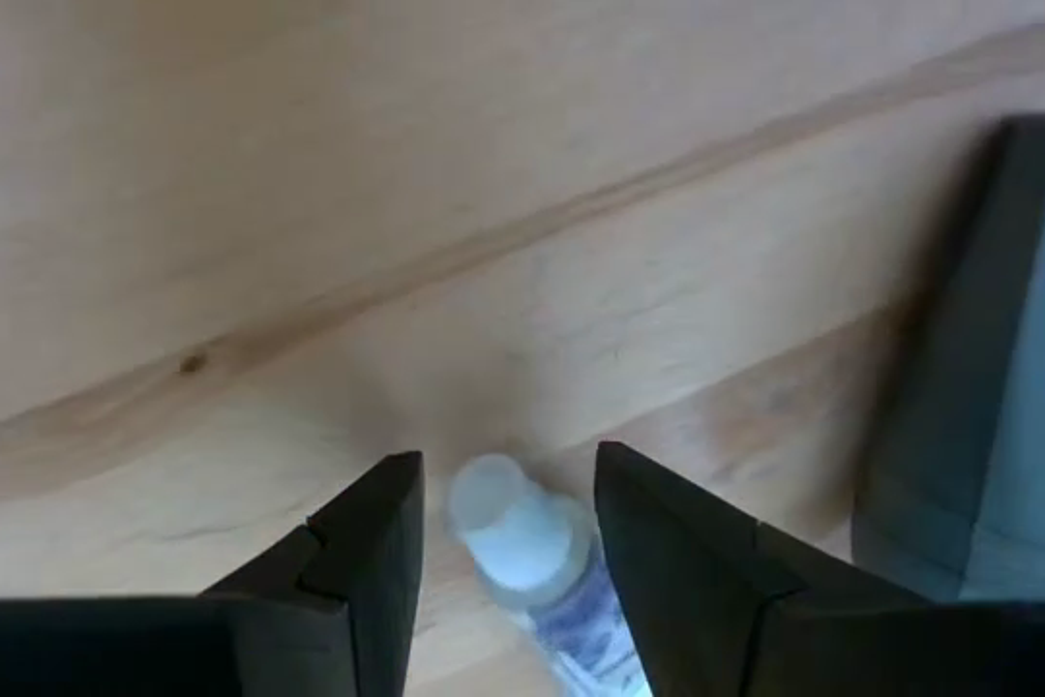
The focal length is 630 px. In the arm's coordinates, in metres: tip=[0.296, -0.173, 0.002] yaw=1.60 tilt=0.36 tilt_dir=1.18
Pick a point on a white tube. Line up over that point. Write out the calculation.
White tube: pixel (523, 552)
Going straight down, the gripper lands at: (485, 432)
Gap right in the picture ≈ 0.002 m
Gap up in the picture ≈ -0.016 m
Picture right, in the arm's axes = (cos(yaw), sin(yaw)) = (cos(1.60), sin(1.60)) = (-0.029, 1.000)
Picture up, in the arm's axes = (-sin(yaw), cos(yaw)) = (-1.000, -0.029)
Move = gap right × picture right + gap up × picture up = 0.002 × (-0.029, 1.000) + (-0.016) × (-1.000, -0.029) = (0.016, 0.002) m
New position = tip + move = (0.296, -0.173) + (0.016, 0.002) = (0.312, -0.171) m
Length of the move = √(0.016² + 0.002²) = 0.016 m
Lined up to begin with (within 0.02 m)? 0.016 < 0.02, so yes
